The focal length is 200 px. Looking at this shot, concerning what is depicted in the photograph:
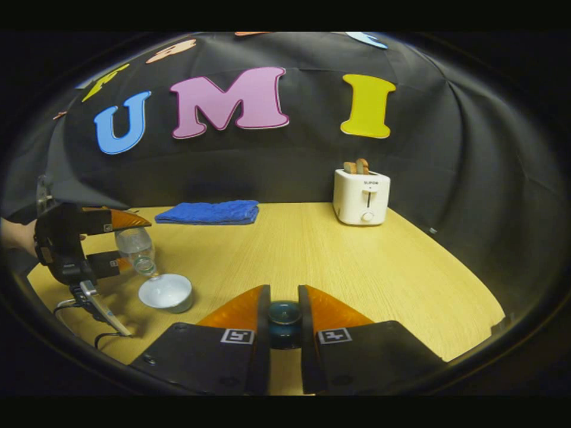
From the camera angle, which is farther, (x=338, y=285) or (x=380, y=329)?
(x=338, y=285)

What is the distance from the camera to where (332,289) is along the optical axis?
28.9 cm

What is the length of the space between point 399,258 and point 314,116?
20.34 inches

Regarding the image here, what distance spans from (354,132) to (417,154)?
269mm

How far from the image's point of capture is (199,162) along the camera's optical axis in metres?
0.620

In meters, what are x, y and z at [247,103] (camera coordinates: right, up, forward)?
(-0.117, 0.399, 0.499)

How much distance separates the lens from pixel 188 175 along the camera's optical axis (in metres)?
0.647

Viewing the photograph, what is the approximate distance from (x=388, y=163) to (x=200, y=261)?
0.688m

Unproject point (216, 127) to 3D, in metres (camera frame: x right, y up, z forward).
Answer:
(-0.227, 0.328, 0.545)

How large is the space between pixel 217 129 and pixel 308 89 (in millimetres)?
331

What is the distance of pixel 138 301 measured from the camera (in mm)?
234

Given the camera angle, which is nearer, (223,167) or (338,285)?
(338,285)

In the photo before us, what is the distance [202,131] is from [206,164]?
141mm

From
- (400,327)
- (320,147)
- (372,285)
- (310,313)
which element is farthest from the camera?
(320,147)

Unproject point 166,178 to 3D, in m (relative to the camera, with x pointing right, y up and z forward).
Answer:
(-0.481, 0.169, 0.650)

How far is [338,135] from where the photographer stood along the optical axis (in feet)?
1.844

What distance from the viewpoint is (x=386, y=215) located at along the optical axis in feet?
1.956

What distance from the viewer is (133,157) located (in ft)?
1.881

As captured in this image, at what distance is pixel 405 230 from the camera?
1.567 ft

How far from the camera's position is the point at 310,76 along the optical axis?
1.464ft

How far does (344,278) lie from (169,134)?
739 mm

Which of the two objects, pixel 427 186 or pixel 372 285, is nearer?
pixel 372 285

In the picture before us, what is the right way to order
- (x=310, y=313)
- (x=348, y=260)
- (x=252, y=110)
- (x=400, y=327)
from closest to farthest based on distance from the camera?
(x=400, y=327) < (x=310, y=313) < (x=348, y=260) < (x=252, y=110)
